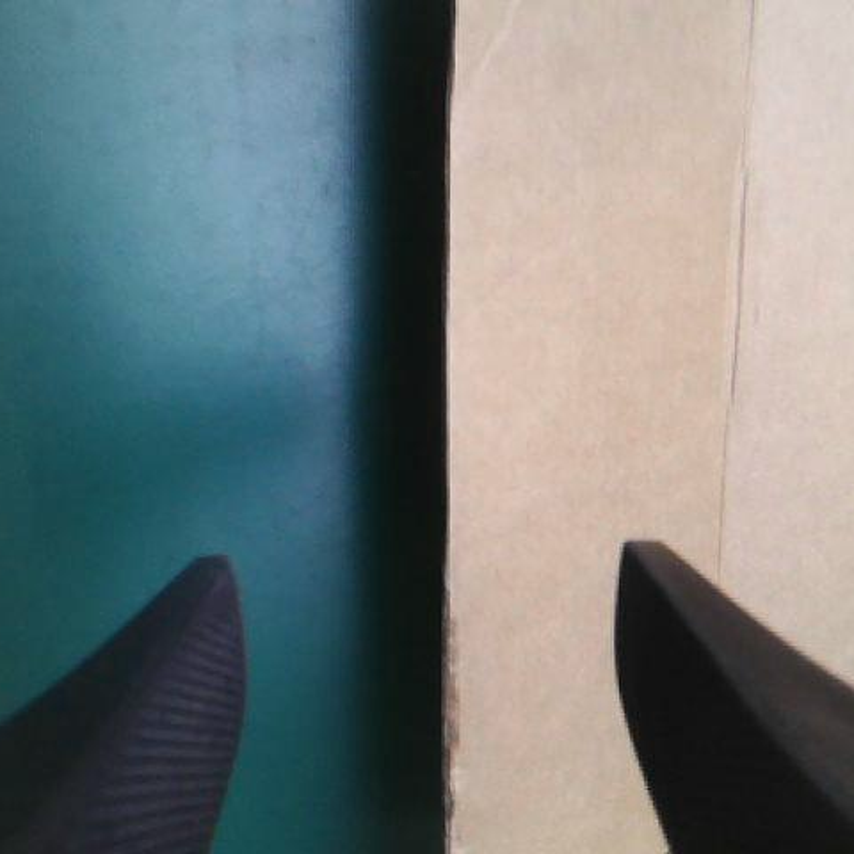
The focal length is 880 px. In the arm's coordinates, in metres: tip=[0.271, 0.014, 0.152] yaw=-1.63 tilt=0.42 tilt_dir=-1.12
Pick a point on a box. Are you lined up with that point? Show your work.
Box: pixel (605, 356)
Going straight down, the gripper lands at: (284, 466)
Error right in the image: about 0.085 m
Error up in the image: about 0.019 m
Image right, in the arm's axes = (cos(yaw), sin(yaw)) = (cos(-1.63), sin(-1.63)) = (-0.059, -0.998)
Image up, in the arm's axes = (-sin(yaw), cos(yaw)) = (0.998, -0.059)
Move = error right * image right + error up * image up = 0.085 * (-0.059, -0.998) + 0.019 * (0.998, -0.059) = (0.014, -0.086) m
Goal = tip + move = (0.271, 0.014) + (0.014, -0.086) = (0.285, -0.072) m
Length of the move = sqrt(0.014^2 + (-0.086)^2) = 0.087 m
Lined up (within 0.02 m)? 0.087 >= 0.02, so no
